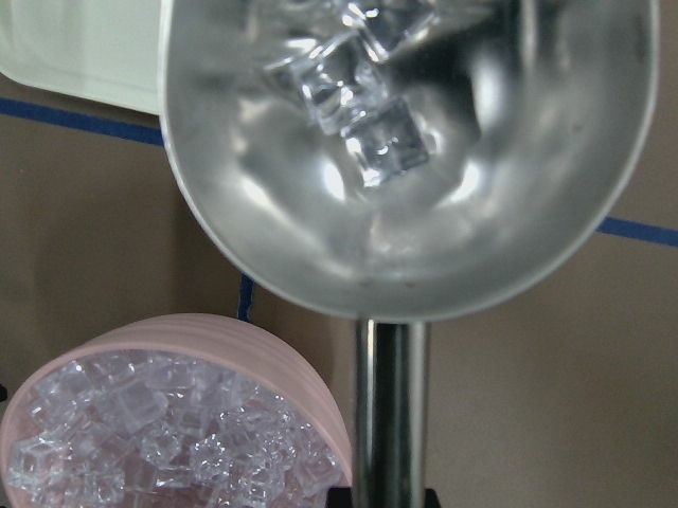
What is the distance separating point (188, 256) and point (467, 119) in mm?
225

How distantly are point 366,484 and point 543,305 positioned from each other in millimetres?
226

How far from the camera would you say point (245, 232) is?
130 millimetres

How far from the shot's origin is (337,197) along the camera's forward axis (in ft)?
0.452

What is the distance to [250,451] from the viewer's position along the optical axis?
29.9 centimetres

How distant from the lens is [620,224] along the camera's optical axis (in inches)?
10.98

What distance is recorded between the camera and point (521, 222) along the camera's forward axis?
0.135 meters

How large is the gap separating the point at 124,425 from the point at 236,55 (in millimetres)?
232

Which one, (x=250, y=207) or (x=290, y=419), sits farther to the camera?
(x=290, y=419)

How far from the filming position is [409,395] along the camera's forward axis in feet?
0.360

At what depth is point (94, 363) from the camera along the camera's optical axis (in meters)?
0.251

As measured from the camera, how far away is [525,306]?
30.3 centimetres

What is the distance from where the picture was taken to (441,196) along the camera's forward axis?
138 millimetres

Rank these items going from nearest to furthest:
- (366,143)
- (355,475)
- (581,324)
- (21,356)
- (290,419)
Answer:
(355,475) → (366,143) → (290,419) → (581,324) → (21,356)

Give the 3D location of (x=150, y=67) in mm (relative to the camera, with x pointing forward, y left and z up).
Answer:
(271, 105, 103)

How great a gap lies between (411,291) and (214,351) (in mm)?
134

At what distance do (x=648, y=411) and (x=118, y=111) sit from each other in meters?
0.383

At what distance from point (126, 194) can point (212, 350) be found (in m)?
0.132

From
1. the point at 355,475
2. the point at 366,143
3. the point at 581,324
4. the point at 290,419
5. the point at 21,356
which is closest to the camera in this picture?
the point at 355,475

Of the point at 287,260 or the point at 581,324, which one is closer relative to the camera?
the point at 287,260

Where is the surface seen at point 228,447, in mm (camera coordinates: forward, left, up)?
(299, 68, -119)

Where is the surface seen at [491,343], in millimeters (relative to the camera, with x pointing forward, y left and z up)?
(315, -97, -59)

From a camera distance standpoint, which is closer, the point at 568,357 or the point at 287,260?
the point at 287,260
